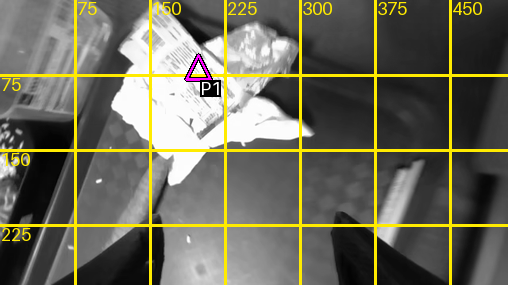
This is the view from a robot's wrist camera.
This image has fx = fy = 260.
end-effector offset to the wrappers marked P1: 1.7 in to the left; 1.5 in up; 5.5 in forward
